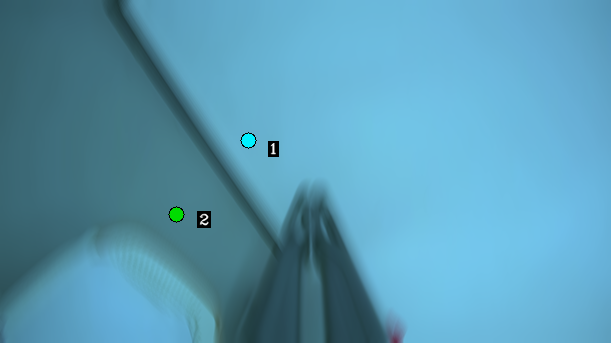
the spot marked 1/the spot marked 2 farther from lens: The spot marked 1.
